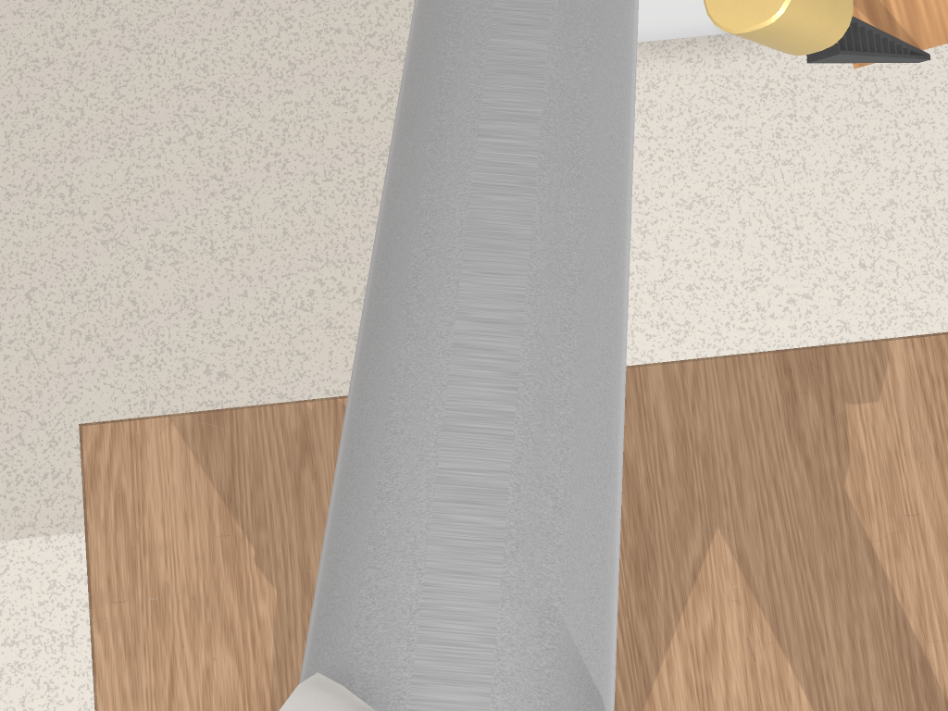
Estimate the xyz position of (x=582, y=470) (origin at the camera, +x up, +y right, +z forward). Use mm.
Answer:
(-22, 21, 345)

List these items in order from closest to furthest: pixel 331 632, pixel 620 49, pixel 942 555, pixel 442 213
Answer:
pixel 331 632
pixel 442 213
pixel 620 49
pixel 942 555

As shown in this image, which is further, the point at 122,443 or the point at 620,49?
the point at 122,443

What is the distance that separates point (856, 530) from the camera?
38.97 inches

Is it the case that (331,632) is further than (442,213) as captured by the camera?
No

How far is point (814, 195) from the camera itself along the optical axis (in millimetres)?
2021

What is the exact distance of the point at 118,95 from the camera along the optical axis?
2045 millimetres

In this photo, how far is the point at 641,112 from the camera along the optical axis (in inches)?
80.52

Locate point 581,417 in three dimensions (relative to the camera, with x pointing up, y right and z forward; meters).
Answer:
(-0.012, 0.021, 0.352)

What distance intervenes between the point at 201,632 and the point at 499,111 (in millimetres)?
625

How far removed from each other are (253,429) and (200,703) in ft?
0.498

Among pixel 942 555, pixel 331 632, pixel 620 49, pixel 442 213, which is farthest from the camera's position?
pixel 942 555

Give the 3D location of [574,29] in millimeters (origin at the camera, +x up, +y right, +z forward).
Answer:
(77, 24, 426)

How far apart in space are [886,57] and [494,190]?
387mm

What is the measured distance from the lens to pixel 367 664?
12.21 inches

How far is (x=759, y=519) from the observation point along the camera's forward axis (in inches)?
39.01

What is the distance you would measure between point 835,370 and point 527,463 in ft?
2.308

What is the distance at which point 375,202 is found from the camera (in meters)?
2.014

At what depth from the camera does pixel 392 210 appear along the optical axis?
398 mm

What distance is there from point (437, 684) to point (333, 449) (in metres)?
0.700

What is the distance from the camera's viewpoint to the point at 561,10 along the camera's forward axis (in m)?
0.428

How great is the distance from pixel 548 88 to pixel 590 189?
0.029 meters

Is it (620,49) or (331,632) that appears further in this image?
(620,49)
